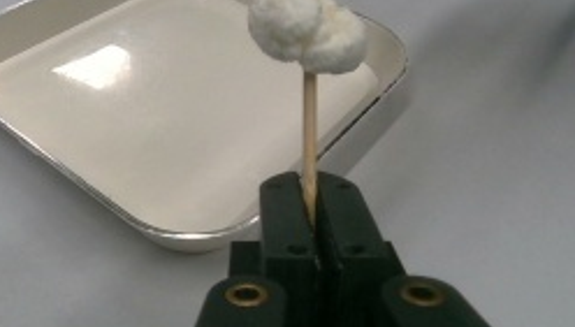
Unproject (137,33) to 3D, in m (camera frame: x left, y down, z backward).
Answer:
(0.072, -0.062, -0.238)

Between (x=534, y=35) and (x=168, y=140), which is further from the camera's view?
(x=534, y=35)

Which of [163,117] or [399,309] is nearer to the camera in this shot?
[399,309]

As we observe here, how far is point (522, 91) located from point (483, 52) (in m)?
0.033

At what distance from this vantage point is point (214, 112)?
206 mm

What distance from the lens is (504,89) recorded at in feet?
0.807

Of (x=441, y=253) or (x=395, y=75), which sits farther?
(x=395, y=75)

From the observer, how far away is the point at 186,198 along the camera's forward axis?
17.5 cm

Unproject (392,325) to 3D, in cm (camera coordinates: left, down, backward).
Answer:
(-1.4, 2.1, -6.6)

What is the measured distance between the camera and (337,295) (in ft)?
0.253

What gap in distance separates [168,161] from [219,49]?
2.92 inches

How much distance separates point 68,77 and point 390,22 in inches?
6.59

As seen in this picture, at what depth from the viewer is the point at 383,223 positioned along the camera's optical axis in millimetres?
180

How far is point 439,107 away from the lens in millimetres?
230

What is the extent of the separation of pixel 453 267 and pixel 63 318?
0.124 m

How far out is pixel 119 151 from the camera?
18.5 cm

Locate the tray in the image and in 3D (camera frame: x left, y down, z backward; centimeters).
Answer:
[172, 96], at (4.9, -2.8, -21.0)

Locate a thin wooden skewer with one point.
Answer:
[311, 128]

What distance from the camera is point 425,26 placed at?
0.277m
